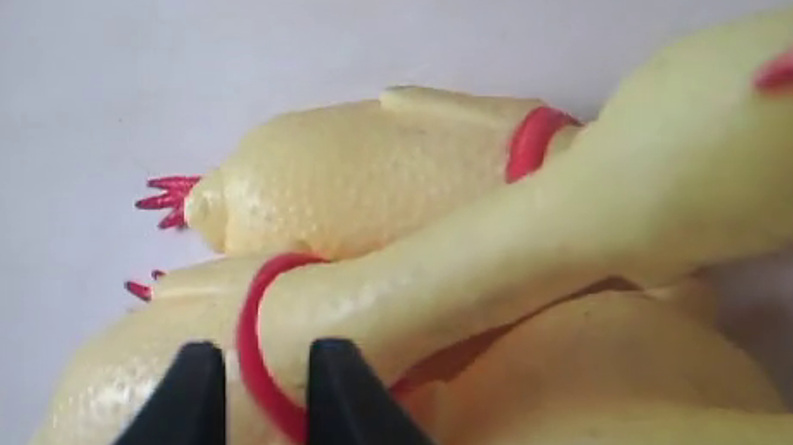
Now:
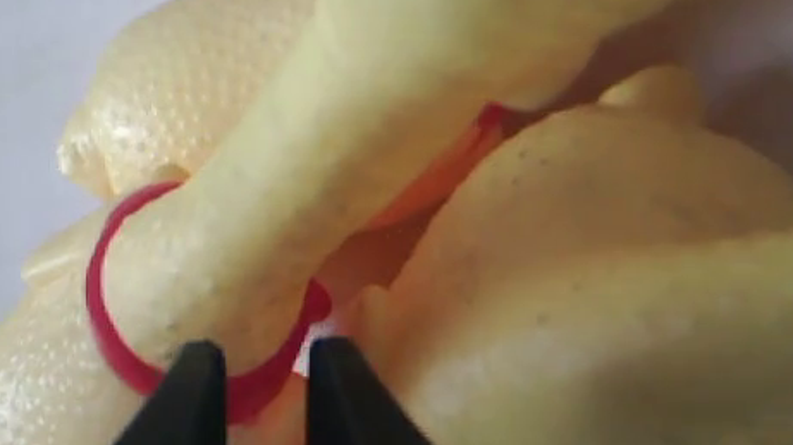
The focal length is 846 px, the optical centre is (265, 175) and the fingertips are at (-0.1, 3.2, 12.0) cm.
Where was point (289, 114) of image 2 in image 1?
[480, 239]
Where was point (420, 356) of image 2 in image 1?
[477, 443]
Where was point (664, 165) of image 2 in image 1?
[693, 349]
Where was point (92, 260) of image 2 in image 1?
[248, 297]
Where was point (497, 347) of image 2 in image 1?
out of view
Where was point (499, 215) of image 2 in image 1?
[562, 352]
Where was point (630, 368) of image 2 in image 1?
out of view
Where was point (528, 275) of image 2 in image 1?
[582, 401]
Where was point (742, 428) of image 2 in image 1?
out of view
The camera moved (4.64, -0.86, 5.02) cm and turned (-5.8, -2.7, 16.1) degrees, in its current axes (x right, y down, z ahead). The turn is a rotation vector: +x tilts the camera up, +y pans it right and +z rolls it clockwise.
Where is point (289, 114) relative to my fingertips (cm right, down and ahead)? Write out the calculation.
Same point in image 1: (480, 239)
Lens distortion: small
Corrected for the turn = (480, 239) rotated by (5.8, 2.7, -16.1) degrees = (520, 86)
Parallax in x = 520 - 289 = 231 px
Pixels from centre = 520 - 265 = 255 px
Depth = (focal length · move right - pixels from centre · move ahead) / parallax = (846 · 4.64 - 255 · 5.02) / 231 = (3925.44 - 1280.1) / 231 = 2645.34 / 231 = 11.5 cm
Right of the camera = (x - centre x) · depth / focal length = (289 - 265) · 11.5 / 846 = 0.3 cm
Down from the camera = (y - centre y) · depth / focal length = (114 - 175) · 11.5 / 846 = -0.8 cm
From the fingertips = (right, down, depth) - fingertips = (0.3, -0.8, 11.5) - (-0.1, 3.2, 12.0) = (0.4, -4.0, -0.5) cm
Between the fingers? no
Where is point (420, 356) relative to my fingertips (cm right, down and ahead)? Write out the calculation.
Same point in image 1: (477, 443)
Lens distortion: small
Corrected for the turn = (477, 443) rotated by (5.8, 2.7, -16.1) degrees = (568, 282)
Parallax in x = 568 - 420 = 148 px
Pixels from centre = 568 - 265 = 303 px
Depth = (focal length · move right - pixels from centre · move ahead) / parallax = (846 · 4.64 - 303 · 5.02) / 148 = (3925.44 - 1521.06) / 148 = 2404.38 / 148 = 16.2 cm
Right of the camera = (x - centre x) · depth / focal length = (420 - 265) · 16.2 / 846 = 3.0 cm
Down from the camera = (y - centre y) · depth / focal length = (356 - 175) · 16.2 / 846 = 3.5 cm
From the fingertips = (right, down, depth) - fingertips = (3.0, 3.5, 16.2) - (-0.1, 3.2, 12.0) = (3.1, 0.3, 4.2) cm
Between the fingers? no
